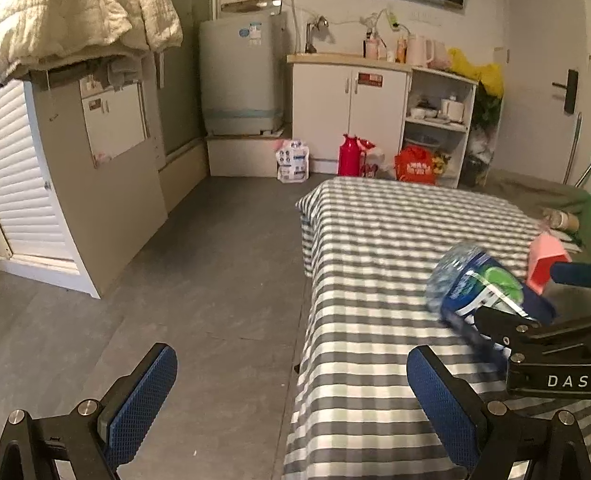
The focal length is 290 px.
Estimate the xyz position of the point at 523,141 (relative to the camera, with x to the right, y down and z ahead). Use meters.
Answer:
(1.476, -0.684, 1.365)

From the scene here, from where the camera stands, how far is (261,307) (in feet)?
3.01

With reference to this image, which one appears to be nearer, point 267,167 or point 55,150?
point 55,150

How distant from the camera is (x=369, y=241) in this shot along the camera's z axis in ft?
1.07

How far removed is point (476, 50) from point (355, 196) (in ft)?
7.22

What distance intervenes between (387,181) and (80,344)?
1.01m

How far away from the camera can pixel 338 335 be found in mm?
217

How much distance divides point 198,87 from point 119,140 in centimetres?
89.8

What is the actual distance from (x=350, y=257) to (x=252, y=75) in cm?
159.1

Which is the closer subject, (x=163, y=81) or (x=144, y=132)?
(x=144, y=132)

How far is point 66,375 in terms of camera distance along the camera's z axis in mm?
617

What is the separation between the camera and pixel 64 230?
0.74 metres

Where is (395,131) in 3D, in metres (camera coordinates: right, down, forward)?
(0.631, -0.697, 1.675)

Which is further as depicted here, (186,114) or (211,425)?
(186,114)

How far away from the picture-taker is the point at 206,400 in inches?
24.85

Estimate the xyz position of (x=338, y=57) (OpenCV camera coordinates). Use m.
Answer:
(0.259, -1.106, 1.481)

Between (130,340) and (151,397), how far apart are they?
0.88 meters

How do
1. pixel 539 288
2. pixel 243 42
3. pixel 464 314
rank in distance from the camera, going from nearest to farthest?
pixel 464 314 → pixel 539 288 → pixel 243 42

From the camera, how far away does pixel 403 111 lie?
62.85 inches

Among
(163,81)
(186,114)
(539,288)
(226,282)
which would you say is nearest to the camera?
(539,288)

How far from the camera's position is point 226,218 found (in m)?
1.39

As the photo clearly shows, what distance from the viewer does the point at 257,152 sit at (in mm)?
1770

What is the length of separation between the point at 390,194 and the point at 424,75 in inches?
68.93
